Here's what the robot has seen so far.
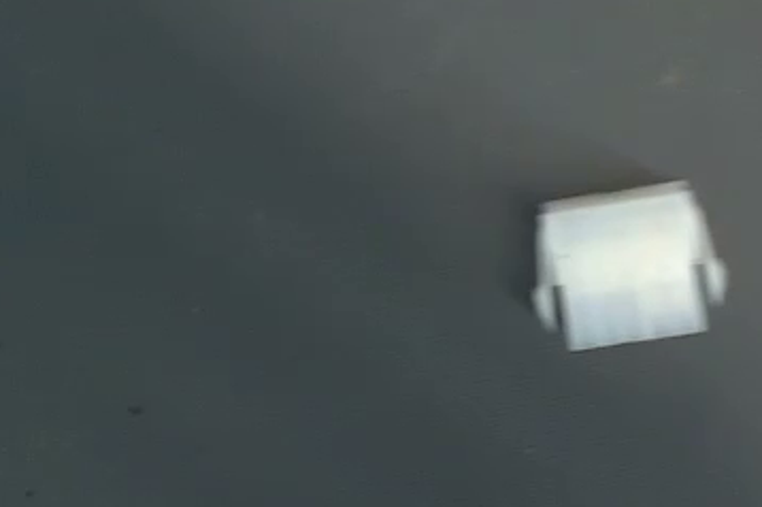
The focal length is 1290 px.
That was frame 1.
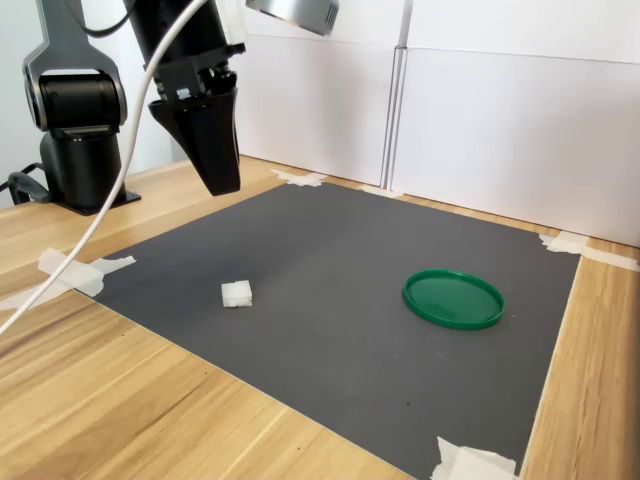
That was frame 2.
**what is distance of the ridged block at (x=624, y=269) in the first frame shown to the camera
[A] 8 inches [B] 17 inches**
[A]

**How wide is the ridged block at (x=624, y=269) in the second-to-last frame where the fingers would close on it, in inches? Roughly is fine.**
1 inch.

